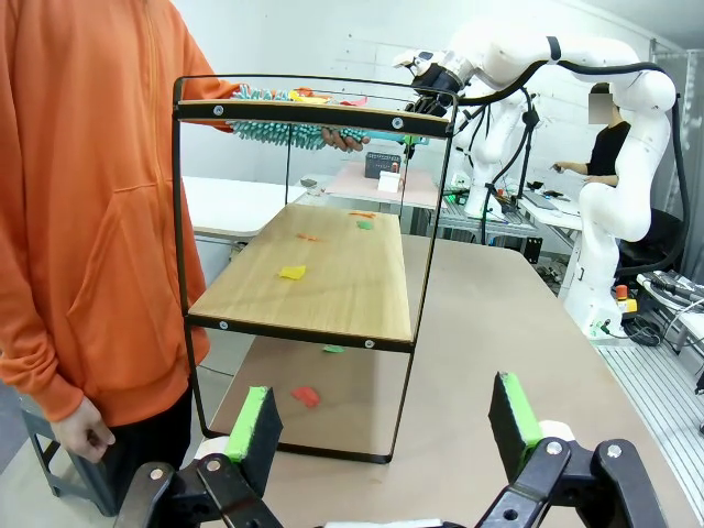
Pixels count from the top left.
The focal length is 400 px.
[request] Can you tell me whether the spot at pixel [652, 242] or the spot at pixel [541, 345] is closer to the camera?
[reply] the spot at pixel [541, 345]
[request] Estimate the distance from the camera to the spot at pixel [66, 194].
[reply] 34.5 centimeters
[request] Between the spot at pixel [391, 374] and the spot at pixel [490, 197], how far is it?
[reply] 159.7 centimeters
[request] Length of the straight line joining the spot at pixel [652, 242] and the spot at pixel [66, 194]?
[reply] 312.4 centimeters
